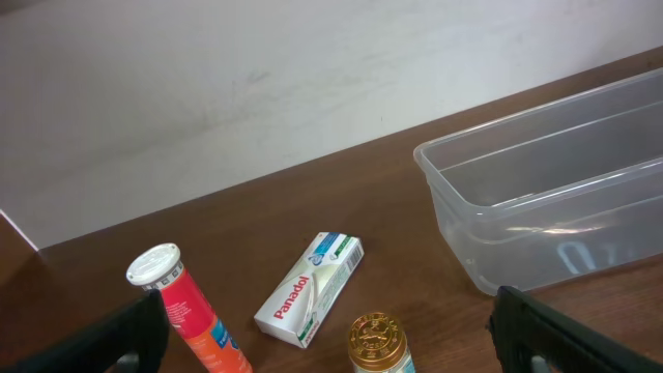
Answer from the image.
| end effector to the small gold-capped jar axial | 7.1 cm |
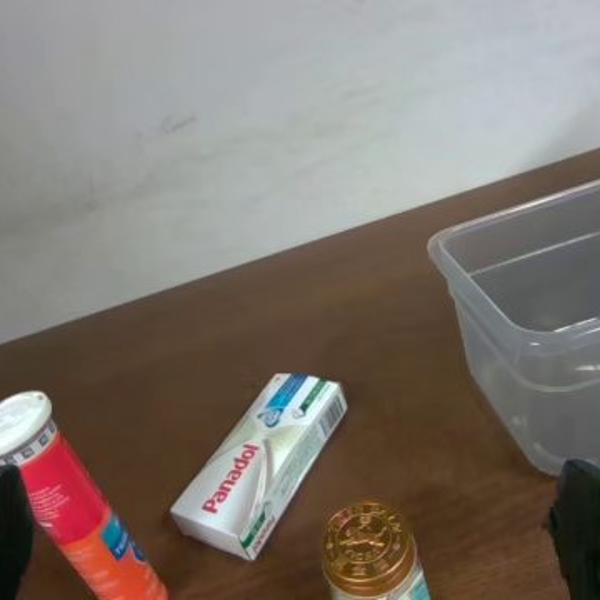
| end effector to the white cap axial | 8.7 cm |
